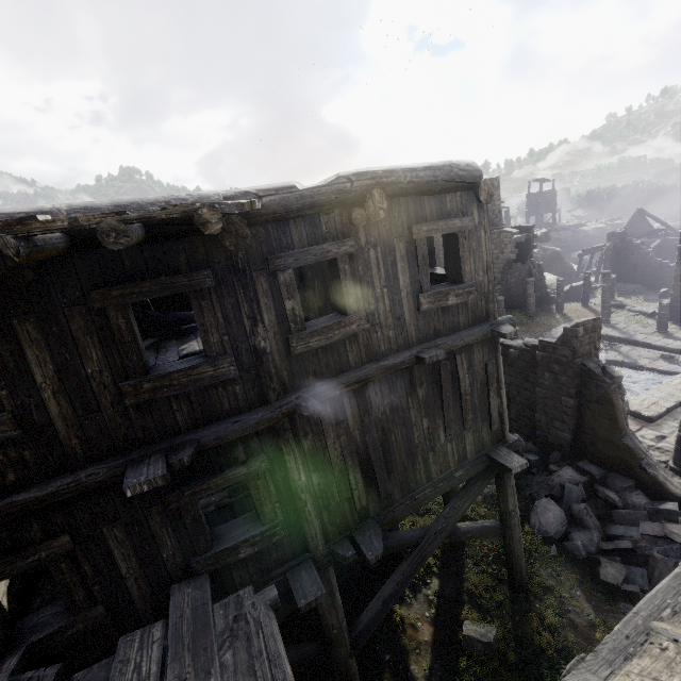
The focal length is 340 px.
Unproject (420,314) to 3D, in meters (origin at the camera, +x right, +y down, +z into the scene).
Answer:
(1.40, -0.45, 5.92)

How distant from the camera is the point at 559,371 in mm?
11664

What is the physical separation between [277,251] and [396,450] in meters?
3.99

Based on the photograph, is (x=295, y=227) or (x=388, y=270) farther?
(x=388, y=270)

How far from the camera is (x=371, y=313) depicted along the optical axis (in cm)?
550

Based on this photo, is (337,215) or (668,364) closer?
(337,215)

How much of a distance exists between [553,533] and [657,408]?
32.0ft

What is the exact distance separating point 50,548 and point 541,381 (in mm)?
13643

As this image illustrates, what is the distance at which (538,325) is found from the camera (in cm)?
2694

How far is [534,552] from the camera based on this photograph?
31.3ft

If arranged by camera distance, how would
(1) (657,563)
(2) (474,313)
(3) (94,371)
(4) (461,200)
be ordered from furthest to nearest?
1. (1) (657,563)
2. (2) (474,313)
3. (4) (461,200)
4. (3) (94,371)

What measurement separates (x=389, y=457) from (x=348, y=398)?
59.0 inches

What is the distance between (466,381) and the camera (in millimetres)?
6578

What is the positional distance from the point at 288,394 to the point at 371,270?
230 centimetres

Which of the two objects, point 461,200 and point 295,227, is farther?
point 461,200

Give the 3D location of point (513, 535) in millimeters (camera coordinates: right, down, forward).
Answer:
(4106, 4637, 8086)

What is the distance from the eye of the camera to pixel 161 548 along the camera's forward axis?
4.64 m

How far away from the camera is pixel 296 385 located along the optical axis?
5.16 m

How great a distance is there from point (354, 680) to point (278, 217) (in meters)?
8.45

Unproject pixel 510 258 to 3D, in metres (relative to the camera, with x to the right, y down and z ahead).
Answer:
(13.81, -6.71, 27.70)

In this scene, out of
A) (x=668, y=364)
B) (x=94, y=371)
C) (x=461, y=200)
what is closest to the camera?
(x=94, y=371)

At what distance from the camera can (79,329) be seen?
12.8ft

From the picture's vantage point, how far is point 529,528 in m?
10.1
